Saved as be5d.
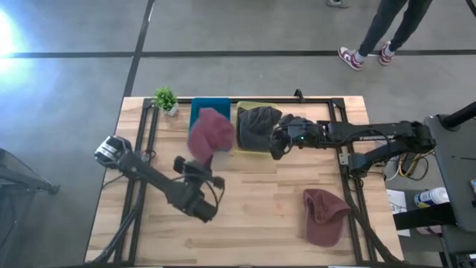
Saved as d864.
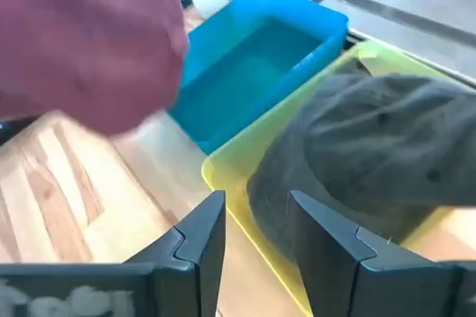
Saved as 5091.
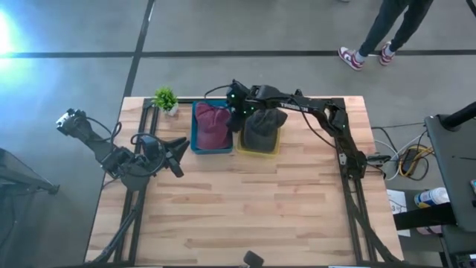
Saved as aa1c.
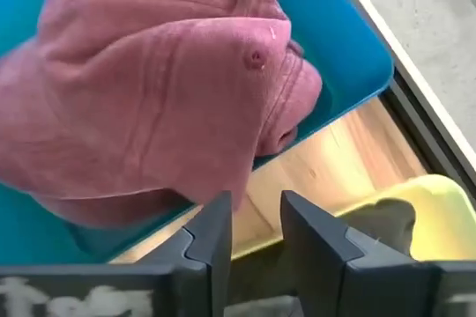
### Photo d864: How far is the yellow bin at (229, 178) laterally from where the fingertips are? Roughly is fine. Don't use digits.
left two centimetres

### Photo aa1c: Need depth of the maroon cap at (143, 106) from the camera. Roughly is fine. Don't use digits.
thirteen centimetres

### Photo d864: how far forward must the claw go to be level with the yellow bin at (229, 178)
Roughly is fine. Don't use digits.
twenty-one centimetres

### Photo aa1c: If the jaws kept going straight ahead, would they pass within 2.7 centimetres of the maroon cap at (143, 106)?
no

